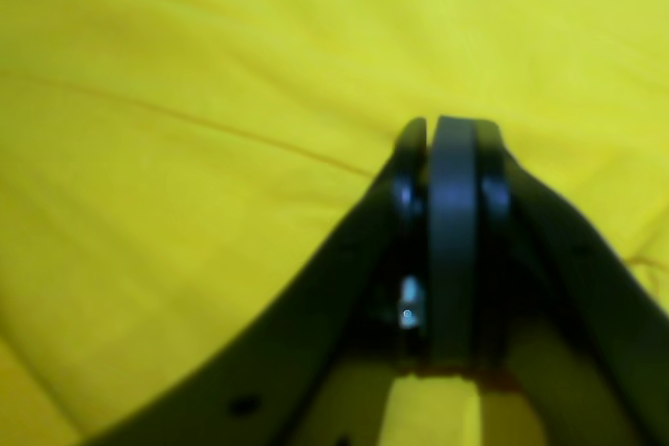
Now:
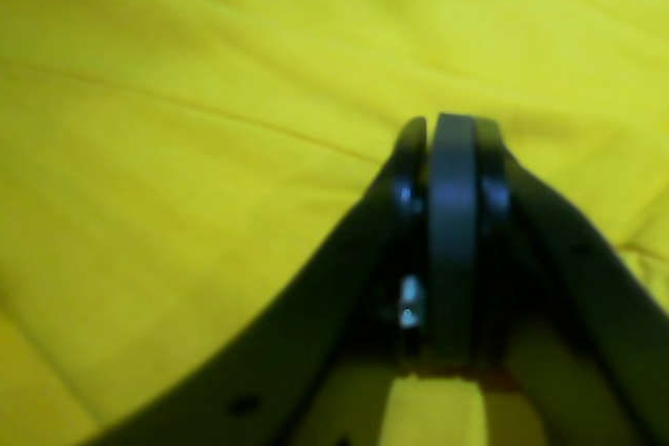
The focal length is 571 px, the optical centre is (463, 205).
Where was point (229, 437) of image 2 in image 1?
on the gripper
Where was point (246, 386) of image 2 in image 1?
on the gripper
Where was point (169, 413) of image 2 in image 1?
on the gripper
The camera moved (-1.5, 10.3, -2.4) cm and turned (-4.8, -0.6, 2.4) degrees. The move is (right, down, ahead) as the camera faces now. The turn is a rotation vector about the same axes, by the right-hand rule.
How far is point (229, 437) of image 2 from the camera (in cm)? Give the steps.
Match in image 1: it moves with the camera, so can't triangulate
Estimated depth: about 5.3 cm
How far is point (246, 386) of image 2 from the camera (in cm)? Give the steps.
Match in image 1: it moves with the camera, so can't triangulate
Estimated depth: about 6.0 cm
